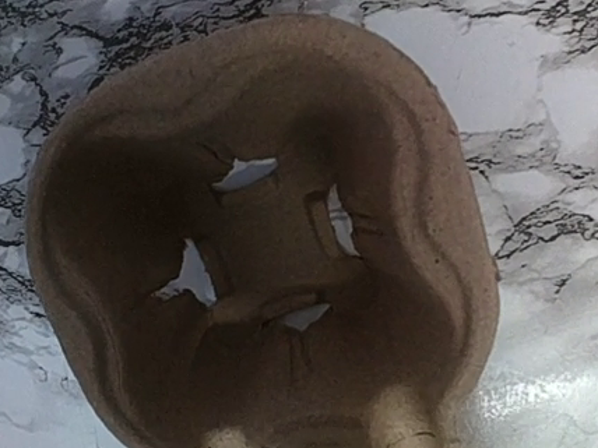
**Question:** Based on this photo, what's the distance between the spot at column 398, row 243 and the spot at column 162, row 23?
A) 0.166 metres
B) 0.100 metres
**Answer:** B

**Question:** Distance from camera: which is greater, the spot at column 274, row 136 or the spot at column 398, row 243?
A) the spot at column 274, row 136
B) the spot at column 398, row 243
**Answer:** A

**Question:** Are the camera and the spot at column 162, row 23 separated by more than 0.3 metres?
A) No
B) Yes
**Answer:** A

**Question:** depth from camera for the spot at column 295, row 136
A) 0.035 metres
B) 0.066 metres
C) 0.124 metres
**Answer:** C

**Question:** Checking: how far is the spot at column 404, row 240 from my camera right now?
A) 0.041 metres
B) 0.063 metres
C) 0.096 metres
D) 0.148 metres
**Answer:** C

